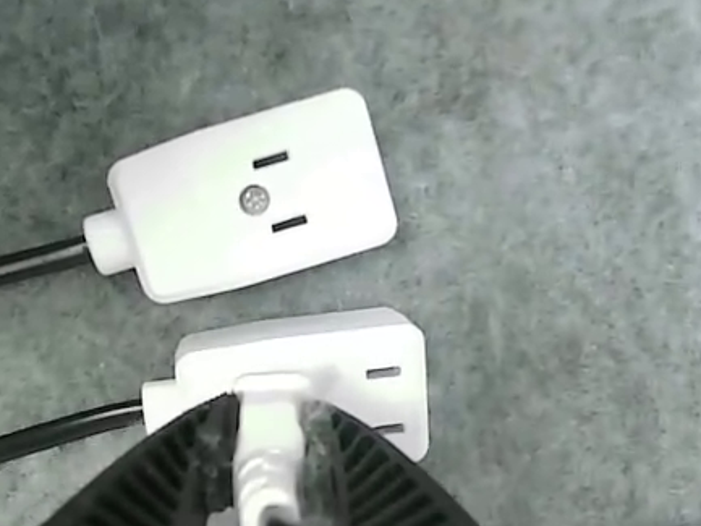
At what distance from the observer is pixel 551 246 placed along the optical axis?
0.17 metres

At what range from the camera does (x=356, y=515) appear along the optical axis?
0.10 meters

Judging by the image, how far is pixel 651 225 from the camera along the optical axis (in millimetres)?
174

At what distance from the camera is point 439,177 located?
15.7 centimetres

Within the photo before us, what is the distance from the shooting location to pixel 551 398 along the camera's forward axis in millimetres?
168

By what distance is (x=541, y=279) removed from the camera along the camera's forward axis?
0.17 metres

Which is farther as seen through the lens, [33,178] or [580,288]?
[580,288]

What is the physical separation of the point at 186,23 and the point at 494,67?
64 millimetres

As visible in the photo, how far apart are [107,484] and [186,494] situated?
11mm

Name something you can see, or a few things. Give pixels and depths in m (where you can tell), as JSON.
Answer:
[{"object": "white rectangular outlet socket", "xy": [332, 376]}, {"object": "small white two-prong plug", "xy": [263, 476], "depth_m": 0.108}]

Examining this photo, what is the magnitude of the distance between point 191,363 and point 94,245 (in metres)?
0.03

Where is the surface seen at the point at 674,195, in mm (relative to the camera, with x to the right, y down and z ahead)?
(75, -15, 175)

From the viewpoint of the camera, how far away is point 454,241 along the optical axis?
0.521 ft

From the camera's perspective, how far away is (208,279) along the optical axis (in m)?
0.13

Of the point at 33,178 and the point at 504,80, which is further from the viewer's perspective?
the point at 504,80

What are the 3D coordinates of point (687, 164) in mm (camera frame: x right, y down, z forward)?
(78, -23, 176)

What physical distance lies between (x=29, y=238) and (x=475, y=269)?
91 millimetres
